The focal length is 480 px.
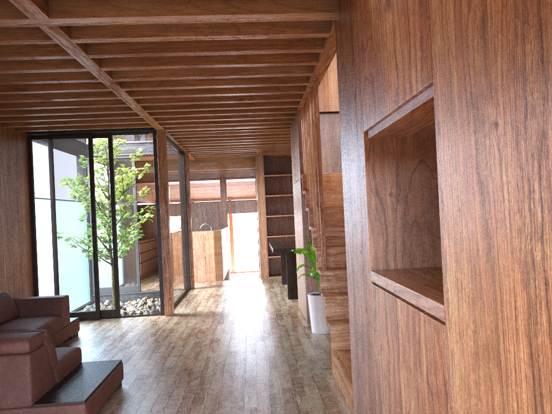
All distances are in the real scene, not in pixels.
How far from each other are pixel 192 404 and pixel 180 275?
422 centimetres

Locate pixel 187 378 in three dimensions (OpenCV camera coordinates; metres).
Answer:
(-0.72, 1.26, 3.57)

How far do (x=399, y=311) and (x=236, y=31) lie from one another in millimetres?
1991

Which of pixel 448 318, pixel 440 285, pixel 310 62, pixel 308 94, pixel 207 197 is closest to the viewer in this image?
pixel 448 318

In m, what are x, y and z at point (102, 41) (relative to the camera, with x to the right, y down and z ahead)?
(-1.10, -1.02, 2.91)

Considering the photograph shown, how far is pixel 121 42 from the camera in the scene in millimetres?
3153

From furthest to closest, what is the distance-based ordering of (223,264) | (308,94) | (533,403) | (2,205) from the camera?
(223,264)
(2,205)
(308,94)
(533,403)

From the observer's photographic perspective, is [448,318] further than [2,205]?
No

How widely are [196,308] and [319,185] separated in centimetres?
311

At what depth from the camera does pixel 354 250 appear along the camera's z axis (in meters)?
2.54

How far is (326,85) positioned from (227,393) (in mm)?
6023

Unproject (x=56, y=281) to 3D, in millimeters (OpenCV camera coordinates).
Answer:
(-2773, 877, 5826)

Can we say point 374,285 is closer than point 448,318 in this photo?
No

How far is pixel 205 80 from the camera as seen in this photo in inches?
158

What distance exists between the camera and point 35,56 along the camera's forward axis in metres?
3.11

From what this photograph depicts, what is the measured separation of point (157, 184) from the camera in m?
5.94

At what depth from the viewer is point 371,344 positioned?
226cm

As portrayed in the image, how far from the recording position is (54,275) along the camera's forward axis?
5827mm

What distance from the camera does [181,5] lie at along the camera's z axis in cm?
260

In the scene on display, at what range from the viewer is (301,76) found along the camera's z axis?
407 centimetres

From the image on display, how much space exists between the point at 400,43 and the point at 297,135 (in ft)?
11.8

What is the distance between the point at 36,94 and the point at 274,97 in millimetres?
2118
